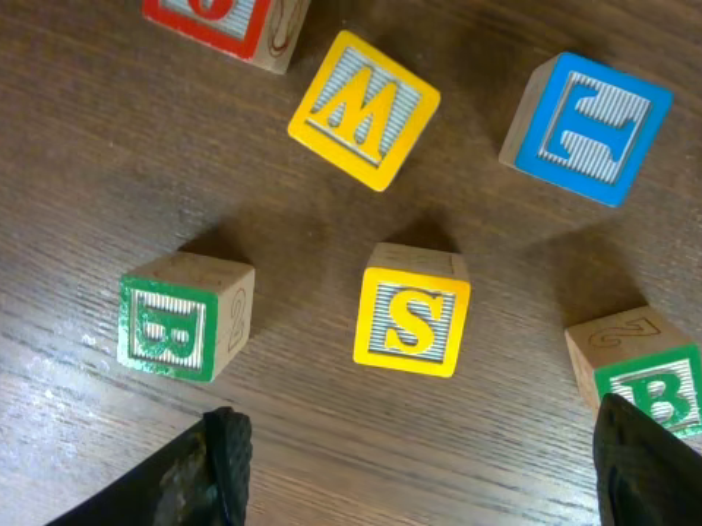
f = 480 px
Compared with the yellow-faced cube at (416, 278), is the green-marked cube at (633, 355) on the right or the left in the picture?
Right
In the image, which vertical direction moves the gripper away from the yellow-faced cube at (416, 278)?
Down
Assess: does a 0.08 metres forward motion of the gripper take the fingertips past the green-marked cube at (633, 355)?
Yep
